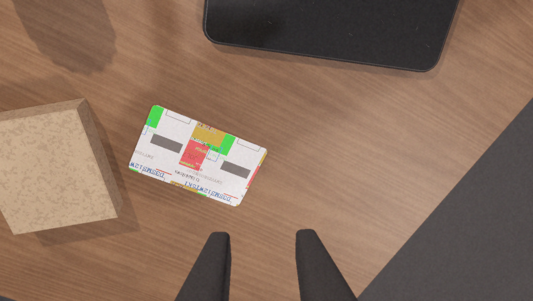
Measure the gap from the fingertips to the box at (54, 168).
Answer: Roughly 190 millimetres.
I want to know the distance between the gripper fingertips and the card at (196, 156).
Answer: Roughly 166 millimetres.
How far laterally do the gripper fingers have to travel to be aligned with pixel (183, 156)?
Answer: 54 millimetres to the left.
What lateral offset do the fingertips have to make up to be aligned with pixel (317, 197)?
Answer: 44 millimetres to the right.
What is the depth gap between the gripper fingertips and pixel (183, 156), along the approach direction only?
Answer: Roughly 152 millimetres.
